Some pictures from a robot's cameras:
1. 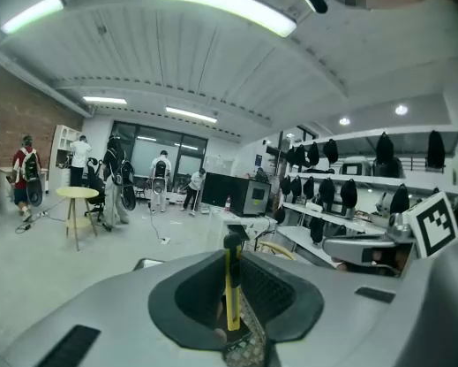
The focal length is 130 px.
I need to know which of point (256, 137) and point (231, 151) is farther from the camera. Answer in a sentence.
Comparing point (231, 151) and point (256, 137), the more distant object is point (231, 151).
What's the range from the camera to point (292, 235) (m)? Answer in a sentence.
Looking through the camera, point (292, 235) is about 1.54 m away.
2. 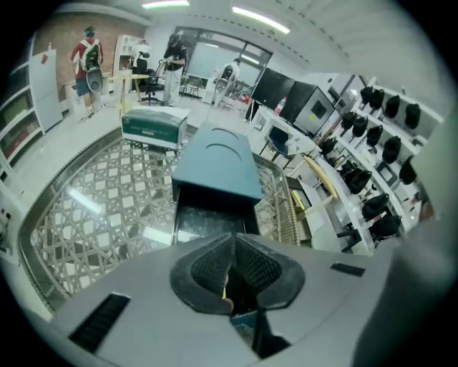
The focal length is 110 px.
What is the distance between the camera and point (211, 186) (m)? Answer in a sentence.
The camera is separated from point (211, 186) by 0.15 m.
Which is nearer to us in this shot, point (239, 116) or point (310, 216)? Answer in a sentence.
Looking at point (239, 116) and point (310, 216), the camera sits closer to point (310, 216).
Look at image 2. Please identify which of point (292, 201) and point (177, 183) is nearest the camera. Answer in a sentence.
Of point (292, 201) and point (177, 183), the shallower in depth is point (177, 183).
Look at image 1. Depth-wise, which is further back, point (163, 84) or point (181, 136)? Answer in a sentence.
Ranking point (163, 84) and point (181, 136) by depth, the farther comes out as point (181, 136).
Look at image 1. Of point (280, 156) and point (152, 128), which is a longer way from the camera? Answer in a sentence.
Between point (280, 156) and point (152, 128), the one lying at greater depth is point (280, 156).
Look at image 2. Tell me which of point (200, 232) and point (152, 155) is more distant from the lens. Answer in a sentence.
Between point (200, 232) and point (152, 155), the more distant from the lens is point (152, 155).
